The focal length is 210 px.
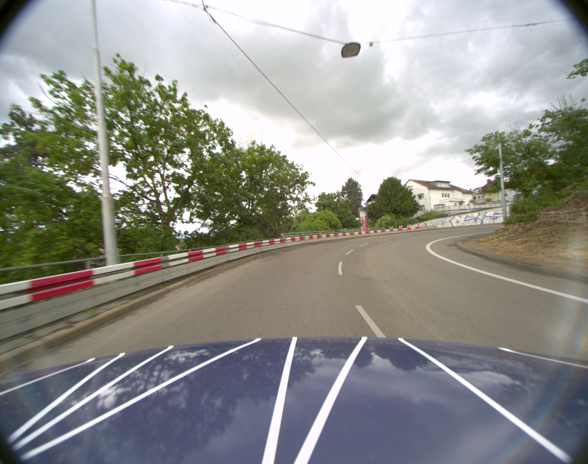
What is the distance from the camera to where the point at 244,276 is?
7.80m

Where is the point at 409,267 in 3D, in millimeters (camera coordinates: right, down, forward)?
(5060, 1468, 9169)

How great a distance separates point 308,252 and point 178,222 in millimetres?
8899

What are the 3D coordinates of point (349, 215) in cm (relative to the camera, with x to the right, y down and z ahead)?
(1830, -632, 7026)

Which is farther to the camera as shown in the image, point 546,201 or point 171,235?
point 546,201

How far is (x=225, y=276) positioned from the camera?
7779mm

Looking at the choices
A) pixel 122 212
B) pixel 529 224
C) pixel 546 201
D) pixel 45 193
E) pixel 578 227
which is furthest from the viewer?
pixel 546 201

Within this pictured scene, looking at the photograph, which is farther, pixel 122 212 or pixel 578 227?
pixel 578 227

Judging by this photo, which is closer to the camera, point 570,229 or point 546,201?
point 570,229

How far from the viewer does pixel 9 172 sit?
6.21 meters

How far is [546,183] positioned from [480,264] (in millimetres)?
18423

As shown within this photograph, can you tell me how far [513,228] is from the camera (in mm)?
16360

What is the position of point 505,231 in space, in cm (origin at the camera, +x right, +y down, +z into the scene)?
(1747, -26, 1718)

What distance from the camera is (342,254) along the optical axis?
14053 mm

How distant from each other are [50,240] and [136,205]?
6.00m

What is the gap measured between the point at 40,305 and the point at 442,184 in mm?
62007

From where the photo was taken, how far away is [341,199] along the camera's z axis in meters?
71.9

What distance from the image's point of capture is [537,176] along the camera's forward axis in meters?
20.6

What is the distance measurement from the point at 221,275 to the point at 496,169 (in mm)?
27486

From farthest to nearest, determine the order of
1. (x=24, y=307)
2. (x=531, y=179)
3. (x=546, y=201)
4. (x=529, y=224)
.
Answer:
(x=531, y=179)
(x=546, y=201)
(x=529, y=224)
(x=24, y=307)

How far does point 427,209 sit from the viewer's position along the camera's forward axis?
156ft

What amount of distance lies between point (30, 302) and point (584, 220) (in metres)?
18.7

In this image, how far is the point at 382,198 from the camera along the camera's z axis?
154ft
